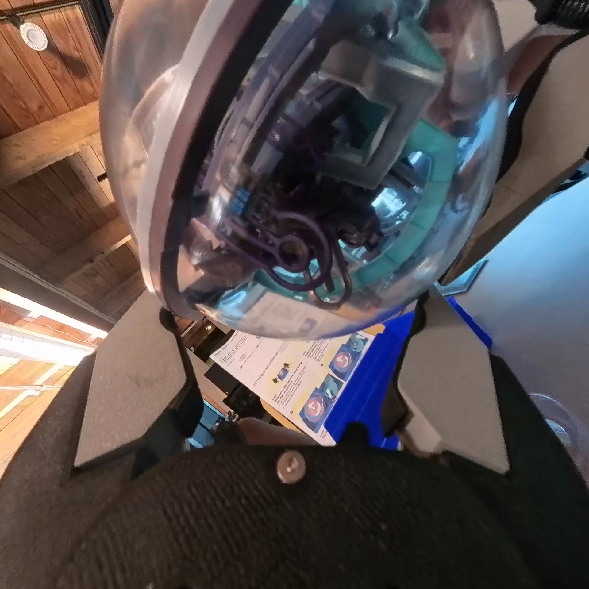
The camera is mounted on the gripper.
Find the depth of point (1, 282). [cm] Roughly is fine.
183 cm
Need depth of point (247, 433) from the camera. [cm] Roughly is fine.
10 cm
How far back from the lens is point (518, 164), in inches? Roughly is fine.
4 in
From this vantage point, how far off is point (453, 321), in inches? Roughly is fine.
4 in
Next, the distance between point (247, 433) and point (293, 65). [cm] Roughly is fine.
11 cm
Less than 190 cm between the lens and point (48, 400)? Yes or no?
no
